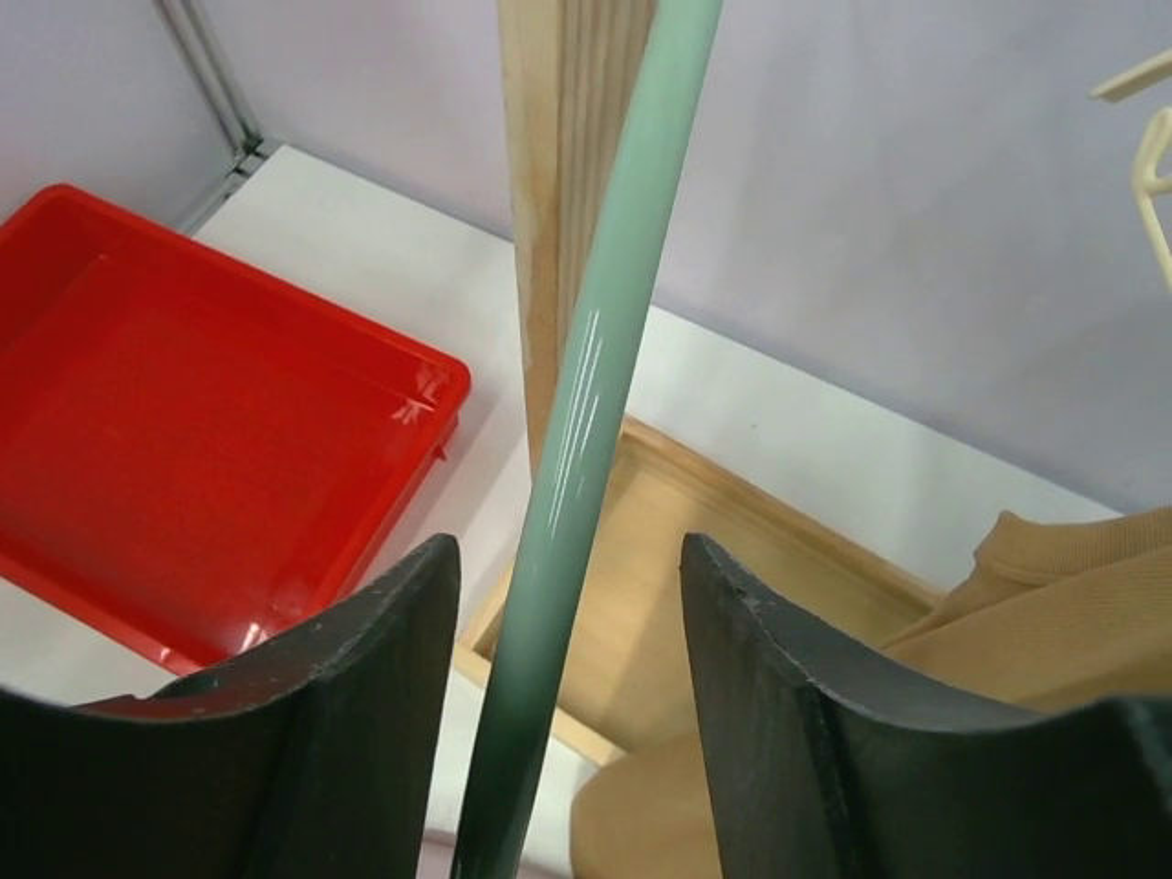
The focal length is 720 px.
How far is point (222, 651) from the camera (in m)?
0.537
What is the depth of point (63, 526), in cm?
57.4
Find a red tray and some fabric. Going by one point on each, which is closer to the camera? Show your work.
Red tray: pixel (222, 438), depth ≈ 61.3 cm
Fabric: pixel (1055, 623), depth ≈ 22.7 cm
Compare the depths: 22.7 < 61.3
Answer: fabric
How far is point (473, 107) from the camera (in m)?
0.610
